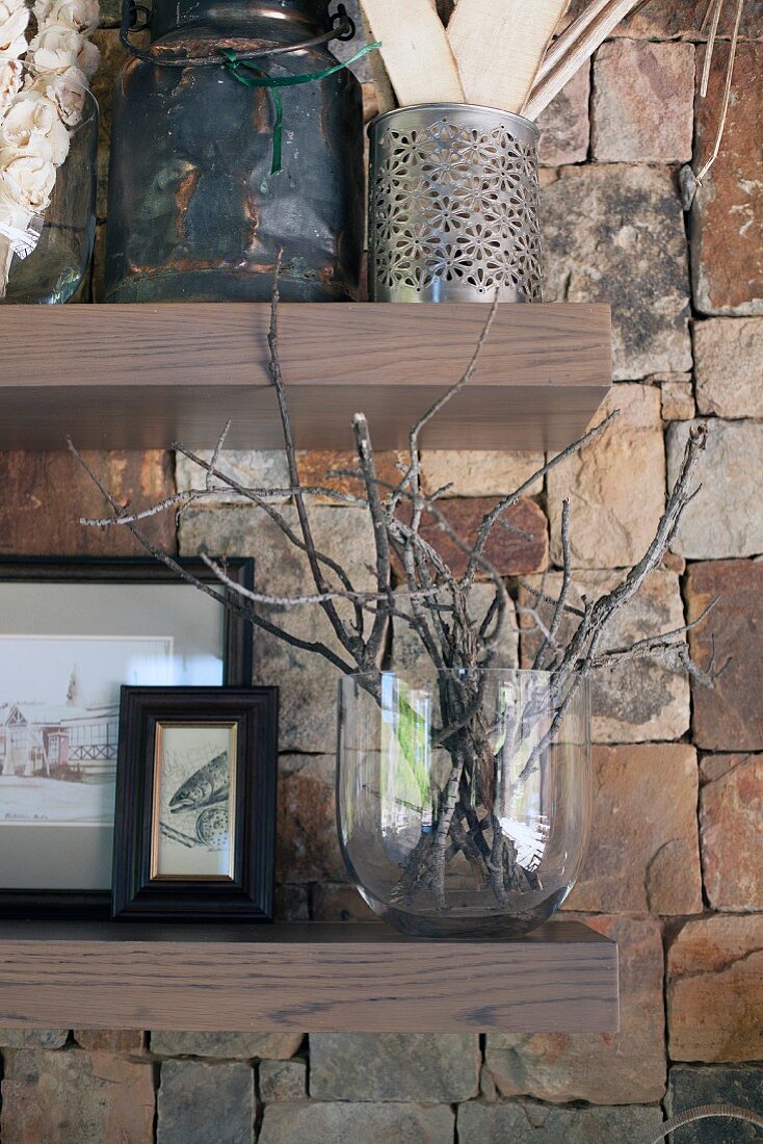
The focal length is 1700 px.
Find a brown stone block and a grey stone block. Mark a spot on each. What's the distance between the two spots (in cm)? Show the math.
Brown stone block: pixel (597, 1053), depth: about 174.3 cm
Grey stone block: pixel (394, 1066), depth: about 174.1 cm
Offset across the image: about 20.9 cm
Depth offset = 174.3 - 174.1 = 0.2 cm
Total distance = sqrt(offset across the image^2 + depth offset^2) = sqrt(20.9^2 + 0.2^2) = 20.9 cm
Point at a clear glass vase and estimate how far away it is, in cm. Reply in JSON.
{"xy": [464, 798], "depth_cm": 151.7}
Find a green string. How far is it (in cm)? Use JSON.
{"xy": [282, 82], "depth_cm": 165.0}
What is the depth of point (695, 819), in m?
1.770
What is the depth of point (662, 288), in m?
1.841
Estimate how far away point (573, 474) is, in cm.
182.8
